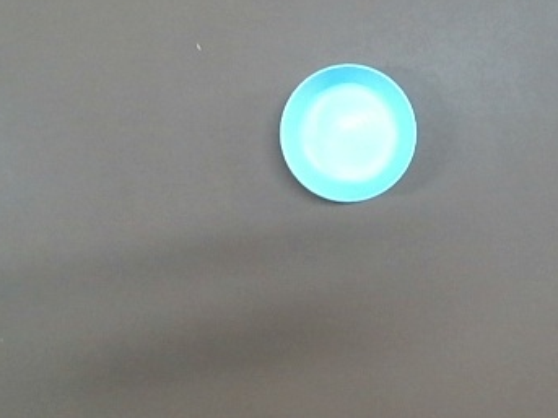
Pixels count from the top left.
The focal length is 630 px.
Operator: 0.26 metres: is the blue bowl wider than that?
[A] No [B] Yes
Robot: [A]
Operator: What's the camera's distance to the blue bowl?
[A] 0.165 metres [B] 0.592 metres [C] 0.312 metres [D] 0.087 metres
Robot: [B]
